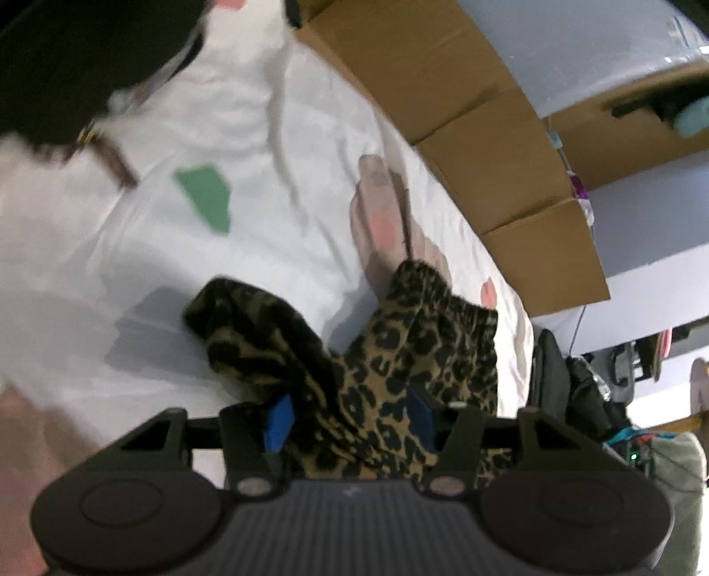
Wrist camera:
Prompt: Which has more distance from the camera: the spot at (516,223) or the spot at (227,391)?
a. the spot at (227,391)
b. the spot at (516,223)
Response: b. the spot at (516,223)

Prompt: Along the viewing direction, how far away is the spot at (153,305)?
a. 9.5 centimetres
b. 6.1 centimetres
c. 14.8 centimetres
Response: c. 14.8 centimetres

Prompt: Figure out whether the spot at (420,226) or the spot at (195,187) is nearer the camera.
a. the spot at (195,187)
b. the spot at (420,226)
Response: a. the spot at (195,187)

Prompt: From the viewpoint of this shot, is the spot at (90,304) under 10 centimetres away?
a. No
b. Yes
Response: a. No

